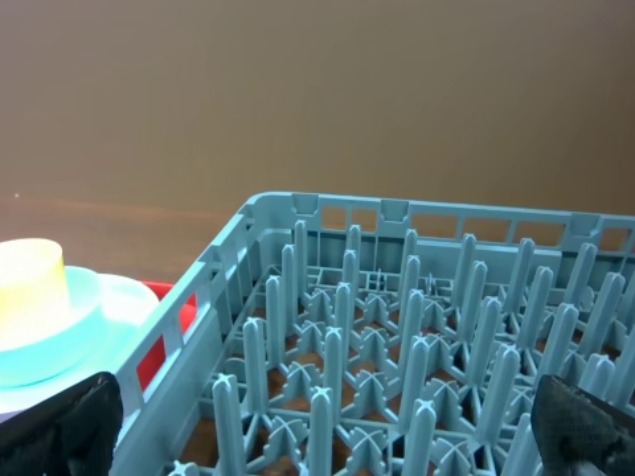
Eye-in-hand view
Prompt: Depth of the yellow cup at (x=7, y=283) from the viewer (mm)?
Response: about 310 mm

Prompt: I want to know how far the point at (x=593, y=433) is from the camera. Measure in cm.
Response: about 7.3 cm

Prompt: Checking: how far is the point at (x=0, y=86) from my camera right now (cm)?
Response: about 64.5 cm

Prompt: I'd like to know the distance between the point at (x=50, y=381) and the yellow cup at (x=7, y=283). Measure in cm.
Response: about 8.2 cm

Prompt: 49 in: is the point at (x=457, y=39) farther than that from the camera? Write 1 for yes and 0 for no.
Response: 0

